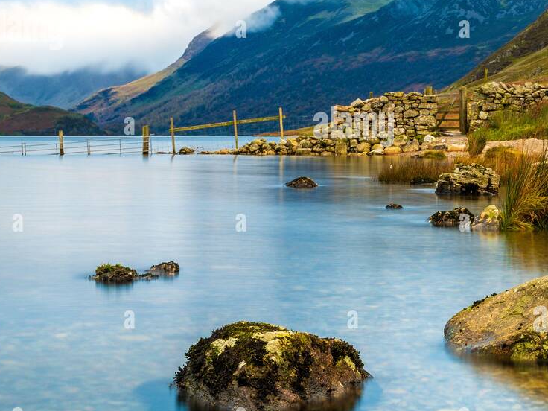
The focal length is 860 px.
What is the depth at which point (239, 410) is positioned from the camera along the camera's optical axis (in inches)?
253

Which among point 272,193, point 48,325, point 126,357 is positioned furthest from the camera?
point 272,193

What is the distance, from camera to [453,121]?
5411cm

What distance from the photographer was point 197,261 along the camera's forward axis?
47.4 ft

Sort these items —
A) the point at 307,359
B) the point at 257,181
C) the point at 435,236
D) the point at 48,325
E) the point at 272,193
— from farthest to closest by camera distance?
the point at 257,181
the point at 272,193
the point at 435,236
the point at 48,325
the point at 307,359

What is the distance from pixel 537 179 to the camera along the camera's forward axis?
1653 cm

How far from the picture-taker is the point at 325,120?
193ft

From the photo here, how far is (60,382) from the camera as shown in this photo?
7551 millimetres

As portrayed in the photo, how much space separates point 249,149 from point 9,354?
52.6 meters

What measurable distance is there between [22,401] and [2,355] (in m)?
1.65

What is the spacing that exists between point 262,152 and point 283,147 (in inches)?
67.6

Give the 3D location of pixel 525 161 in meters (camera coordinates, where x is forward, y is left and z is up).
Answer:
(18.53, -5.50, 0.96)

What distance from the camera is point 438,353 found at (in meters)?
7.94

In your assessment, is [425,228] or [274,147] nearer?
[425,228]

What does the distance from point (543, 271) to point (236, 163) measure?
3817 cm

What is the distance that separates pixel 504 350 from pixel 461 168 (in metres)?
17.3

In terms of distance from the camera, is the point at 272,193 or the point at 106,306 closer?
the point at 106,306

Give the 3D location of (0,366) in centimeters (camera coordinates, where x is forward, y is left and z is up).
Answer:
(814, 245, -145)

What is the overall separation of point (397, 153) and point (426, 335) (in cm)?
4158

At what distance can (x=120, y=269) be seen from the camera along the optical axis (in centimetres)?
1274

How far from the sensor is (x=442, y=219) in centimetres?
1765

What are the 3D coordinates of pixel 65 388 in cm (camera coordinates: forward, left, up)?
(737, 170, -149)

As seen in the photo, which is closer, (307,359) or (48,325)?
(307,359)
